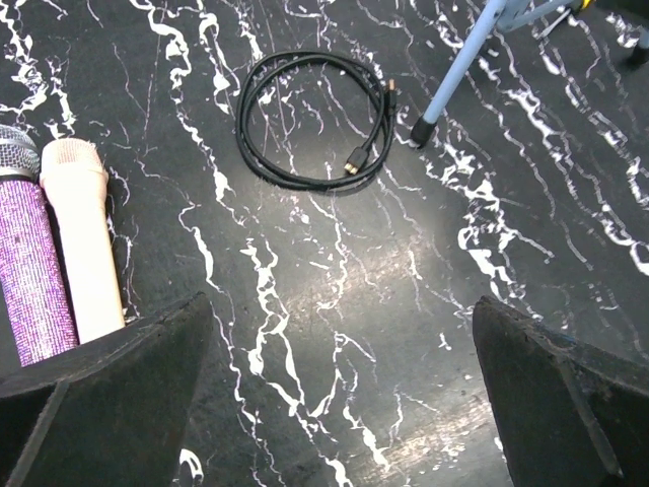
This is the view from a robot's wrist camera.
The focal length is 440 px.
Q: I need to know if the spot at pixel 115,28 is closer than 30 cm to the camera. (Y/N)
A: N
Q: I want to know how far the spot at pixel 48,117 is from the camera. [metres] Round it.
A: roughly 0.42 m
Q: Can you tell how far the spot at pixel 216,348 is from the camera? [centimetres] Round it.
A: roughly 37 cm
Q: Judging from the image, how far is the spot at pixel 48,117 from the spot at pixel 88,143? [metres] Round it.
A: roughly 0.08 m
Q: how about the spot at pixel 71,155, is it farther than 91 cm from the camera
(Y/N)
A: N
